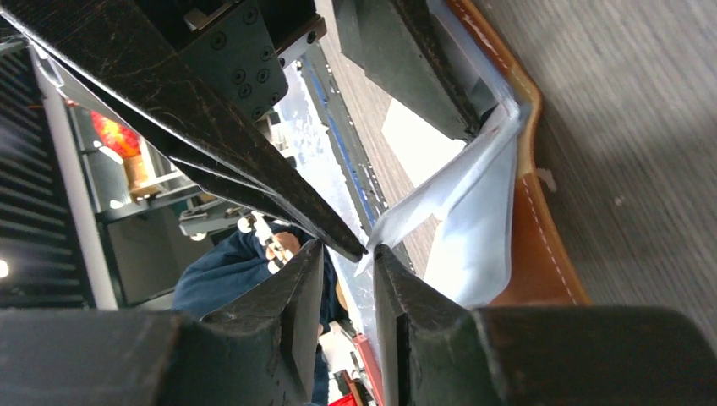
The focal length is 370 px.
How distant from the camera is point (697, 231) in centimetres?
8.7

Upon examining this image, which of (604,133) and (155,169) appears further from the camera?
(155,169)

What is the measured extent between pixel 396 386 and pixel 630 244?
3.26 inches

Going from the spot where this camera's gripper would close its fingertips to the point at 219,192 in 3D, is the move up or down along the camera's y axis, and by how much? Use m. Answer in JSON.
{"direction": "up", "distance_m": 0.024}

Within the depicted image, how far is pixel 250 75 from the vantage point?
0.488 feet

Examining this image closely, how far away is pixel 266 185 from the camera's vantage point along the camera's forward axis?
0.111 meters

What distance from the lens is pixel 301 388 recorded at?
93 mm

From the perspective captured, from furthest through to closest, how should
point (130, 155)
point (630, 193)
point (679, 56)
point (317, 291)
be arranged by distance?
point (130, 155) → point (317, 291) → point (630, 193) → point (679, 56)

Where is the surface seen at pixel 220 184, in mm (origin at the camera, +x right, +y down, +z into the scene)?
(-55, -9, 149)

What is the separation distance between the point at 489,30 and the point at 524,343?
0.409 ft

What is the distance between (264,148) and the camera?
0.359ft

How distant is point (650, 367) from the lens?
0.031 meters

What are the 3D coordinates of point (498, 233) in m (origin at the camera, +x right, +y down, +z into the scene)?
(0.051, 0.009, 0.128)

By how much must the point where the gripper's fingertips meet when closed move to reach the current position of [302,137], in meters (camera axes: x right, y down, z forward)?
(-0.086, -0.138, 0.478)

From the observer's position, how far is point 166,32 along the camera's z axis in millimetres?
116

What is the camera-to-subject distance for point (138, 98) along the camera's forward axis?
9.2 cm

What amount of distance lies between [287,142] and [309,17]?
28.68 inches

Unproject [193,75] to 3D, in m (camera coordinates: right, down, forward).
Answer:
(-0.043, -0.035, 0.098)

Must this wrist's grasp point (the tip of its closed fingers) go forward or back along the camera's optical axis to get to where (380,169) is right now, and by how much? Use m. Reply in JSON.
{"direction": "forward", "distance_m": 0.153}

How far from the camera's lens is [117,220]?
372.7 centimetres

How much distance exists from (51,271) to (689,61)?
4276mm

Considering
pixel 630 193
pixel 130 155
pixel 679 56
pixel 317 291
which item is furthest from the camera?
pixel 130 155

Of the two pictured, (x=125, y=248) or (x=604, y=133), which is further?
(x=125, y=248)

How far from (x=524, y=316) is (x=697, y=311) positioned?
9.6 cm

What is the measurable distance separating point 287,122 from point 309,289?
2.221 ft

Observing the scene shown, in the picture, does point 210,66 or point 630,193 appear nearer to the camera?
point 630,193

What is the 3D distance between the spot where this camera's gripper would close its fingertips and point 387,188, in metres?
0.160
